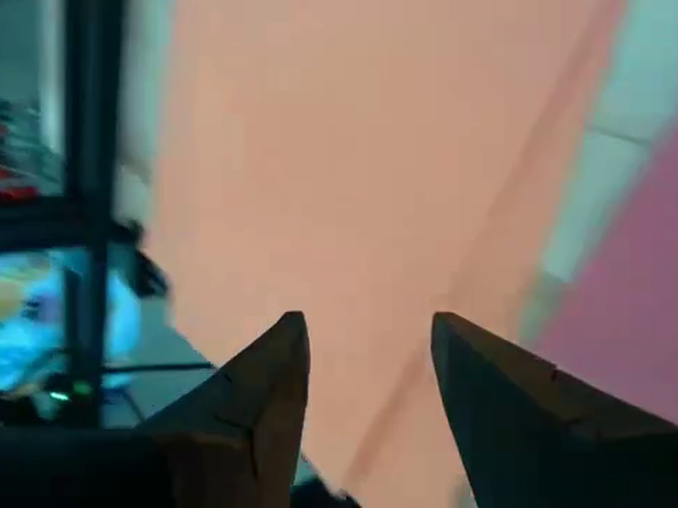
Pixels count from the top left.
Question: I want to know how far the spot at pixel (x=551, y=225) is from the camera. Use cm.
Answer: 13.8

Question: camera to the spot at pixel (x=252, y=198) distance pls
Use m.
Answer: 0.241

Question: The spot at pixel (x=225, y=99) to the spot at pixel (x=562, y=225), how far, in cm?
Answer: 18.4

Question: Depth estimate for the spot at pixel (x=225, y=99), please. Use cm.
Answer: 24.6

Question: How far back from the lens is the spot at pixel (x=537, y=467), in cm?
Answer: 6.3

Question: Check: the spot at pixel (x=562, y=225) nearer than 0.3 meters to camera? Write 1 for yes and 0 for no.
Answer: 1

